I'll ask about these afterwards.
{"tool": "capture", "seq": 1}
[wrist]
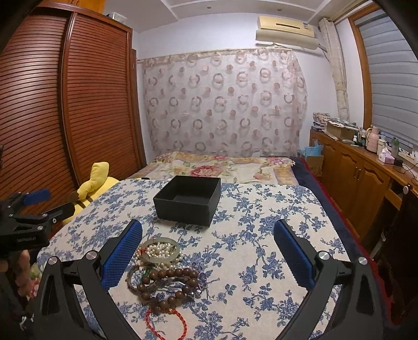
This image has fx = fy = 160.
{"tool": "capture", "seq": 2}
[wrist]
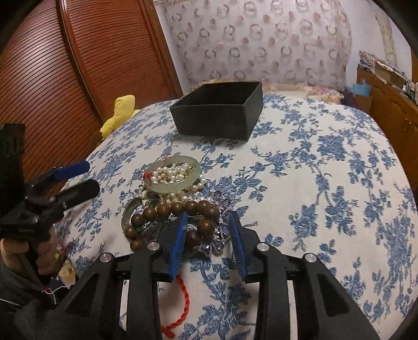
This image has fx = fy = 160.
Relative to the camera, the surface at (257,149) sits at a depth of 21.1 cm.
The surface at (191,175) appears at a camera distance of 18.2 cm.
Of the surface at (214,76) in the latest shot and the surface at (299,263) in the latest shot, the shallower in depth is the surface at (299,263) in the latest shot.
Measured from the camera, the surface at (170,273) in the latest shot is 6.2 cm away.
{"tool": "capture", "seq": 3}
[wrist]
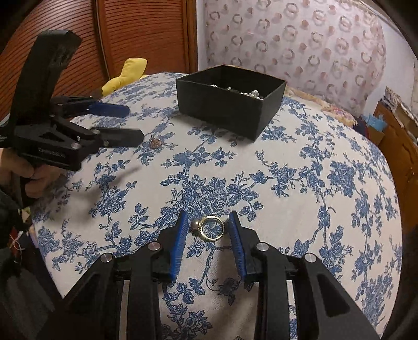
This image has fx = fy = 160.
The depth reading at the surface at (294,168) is 16.5 cm.
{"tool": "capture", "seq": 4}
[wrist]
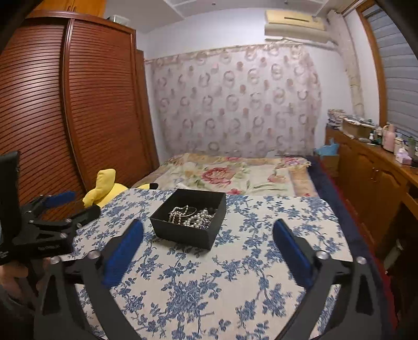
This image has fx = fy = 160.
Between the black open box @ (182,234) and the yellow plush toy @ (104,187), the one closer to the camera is the black open box.
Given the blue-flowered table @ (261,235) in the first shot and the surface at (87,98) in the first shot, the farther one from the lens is the surface at (87,98) in the first shot.
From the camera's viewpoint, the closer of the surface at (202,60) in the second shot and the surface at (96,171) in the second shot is the surface at (96,171) in the second shot.
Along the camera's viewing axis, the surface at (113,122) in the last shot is 98.6 cm out.
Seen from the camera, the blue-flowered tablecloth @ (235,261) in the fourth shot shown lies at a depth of 25.6 cm.
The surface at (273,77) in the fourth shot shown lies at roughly 163.2 cm from the camera.
